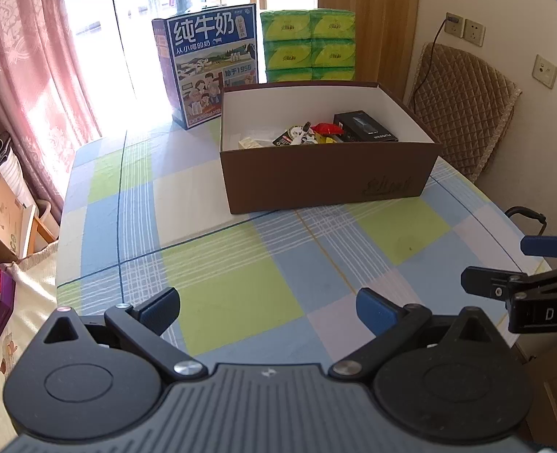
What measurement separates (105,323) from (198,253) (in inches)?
11.93

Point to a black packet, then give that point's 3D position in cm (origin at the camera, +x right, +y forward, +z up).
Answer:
(365, 128), at (17.9, 51.0, 19.9)

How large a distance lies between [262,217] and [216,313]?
0.170 meters

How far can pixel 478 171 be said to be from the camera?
2.509ft

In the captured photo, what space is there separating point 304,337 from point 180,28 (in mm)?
597

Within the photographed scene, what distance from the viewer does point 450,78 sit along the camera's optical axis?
739mm

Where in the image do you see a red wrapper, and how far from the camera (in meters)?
[326,128], 0.533 meters

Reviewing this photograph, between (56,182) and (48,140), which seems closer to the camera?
(48,140)

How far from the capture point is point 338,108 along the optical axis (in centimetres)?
55.6

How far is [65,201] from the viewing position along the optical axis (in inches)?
17.73

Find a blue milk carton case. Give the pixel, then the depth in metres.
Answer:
[208, 64], 0.523 metres

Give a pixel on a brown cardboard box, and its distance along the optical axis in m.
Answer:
(324, 177), 0.388 m

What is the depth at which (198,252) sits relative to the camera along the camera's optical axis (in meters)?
0.382

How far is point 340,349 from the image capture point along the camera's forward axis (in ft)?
0.939

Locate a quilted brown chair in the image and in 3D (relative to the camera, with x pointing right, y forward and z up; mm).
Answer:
(462, 104), at (671, 739, 436)

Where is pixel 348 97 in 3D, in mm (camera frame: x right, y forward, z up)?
(158, 539, 283)

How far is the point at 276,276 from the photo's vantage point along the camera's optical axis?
356mm

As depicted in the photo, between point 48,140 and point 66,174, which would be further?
point 66,174

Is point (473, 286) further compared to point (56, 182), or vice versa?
point (56, 182)

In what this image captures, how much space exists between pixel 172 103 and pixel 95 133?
1045 millimetres

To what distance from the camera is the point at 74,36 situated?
79.7cm

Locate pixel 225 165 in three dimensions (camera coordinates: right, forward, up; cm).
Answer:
(-7.0, 34.8, 8.1)

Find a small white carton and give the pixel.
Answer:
[248,142]
